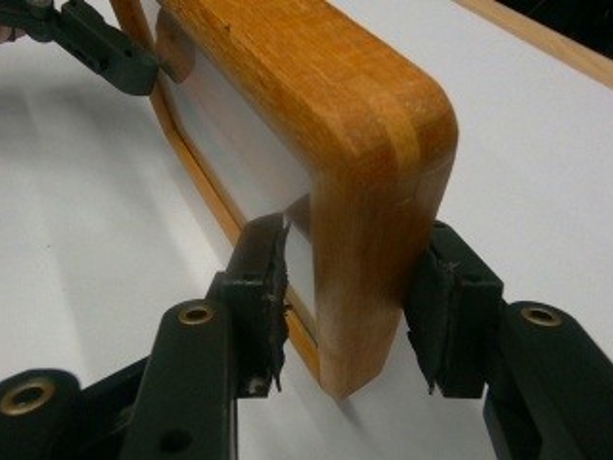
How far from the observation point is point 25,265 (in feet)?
0.645

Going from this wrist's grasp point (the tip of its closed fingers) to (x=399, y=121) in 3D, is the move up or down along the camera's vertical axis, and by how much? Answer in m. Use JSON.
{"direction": "up", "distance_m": 0.023}

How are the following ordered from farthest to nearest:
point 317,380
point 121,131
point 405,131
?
point 121,131 → point 317,380 → point 405,131

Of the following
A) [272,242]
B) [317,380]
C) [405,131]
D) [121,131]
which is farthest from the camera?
[121,131]

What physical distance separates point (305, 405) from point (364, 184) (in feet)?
0.413

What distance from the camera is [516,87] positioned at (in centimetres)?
31.9

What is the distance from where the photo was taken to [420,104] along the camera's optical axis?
0.211 feet

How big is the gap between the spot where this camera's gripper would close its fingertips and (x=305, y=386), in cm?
7.9

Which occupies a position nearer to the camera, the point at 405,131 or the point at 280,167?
the point at 405,131

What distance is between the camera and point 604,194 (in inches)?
9.77

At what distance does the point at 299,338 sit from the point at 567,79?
1.032ft

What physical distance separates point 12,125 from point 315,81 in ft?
0.898

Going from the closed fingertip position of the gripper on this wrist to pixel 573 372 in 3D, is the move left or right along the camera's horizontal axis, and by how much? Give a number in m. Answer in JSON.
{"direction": "right", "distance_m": 0.029}

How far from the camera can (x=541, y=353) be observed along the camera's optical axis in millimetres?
60

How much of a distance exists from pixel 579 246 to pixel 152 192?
0.764ft

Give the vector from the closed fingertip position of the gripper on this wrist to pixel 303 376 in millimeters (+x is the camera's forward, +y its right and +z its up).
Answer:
(58, -9, -53)

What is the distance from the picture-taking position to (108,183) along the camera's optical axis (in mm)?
234

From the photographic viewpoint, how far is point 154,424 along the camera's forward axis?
50 millimetres

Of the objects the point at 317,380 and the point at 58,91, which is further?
the point at 58,91

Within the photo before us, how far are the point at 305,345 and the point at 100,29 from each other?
145 mm

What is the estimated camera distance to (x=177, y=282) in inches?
7.68

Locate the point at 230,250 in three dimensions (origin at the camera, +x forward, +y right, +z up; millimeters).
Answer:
(208, -38, -10)

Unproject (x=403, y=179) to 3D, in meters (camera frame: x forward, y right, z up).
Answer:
(0.065, 0.015, 0.008)

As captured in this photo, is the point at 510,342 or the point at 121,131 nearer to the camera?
the point at 510,342

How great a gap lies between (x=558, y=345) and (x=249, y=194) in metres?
0.101

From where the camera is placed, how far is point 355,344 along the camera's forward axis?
0.096m

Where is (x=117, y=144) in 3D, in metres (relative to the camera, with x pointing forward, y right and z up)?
(0.255, -0.116, 0.053)
